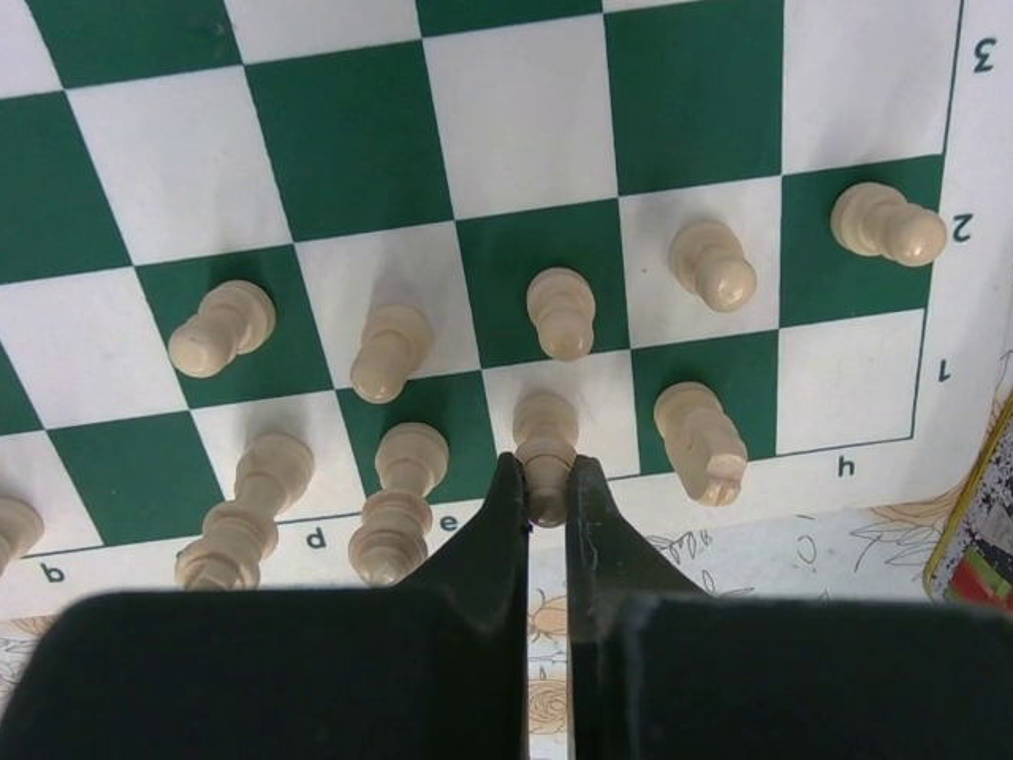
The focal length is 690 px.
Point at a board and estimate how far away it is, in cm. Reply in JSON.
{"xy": [358, 154], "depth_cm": 14.6}
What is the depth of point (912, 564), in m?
0.206
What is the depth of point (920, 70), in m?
0.145
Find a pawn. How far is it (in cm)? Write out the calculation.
Location: (228, 328)
Edge pixels: (201, 303), (237, 353)
Span in pixels = sqrt((237 - 201)**2 + (353 - 303)**2) = 62 px
Physical span ~ 1.4 cm
Depth = focal length * physical span / span in pixels = 690 * 1.4 / 62 = 15.6 cm
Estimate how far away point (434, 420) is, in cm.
17.5
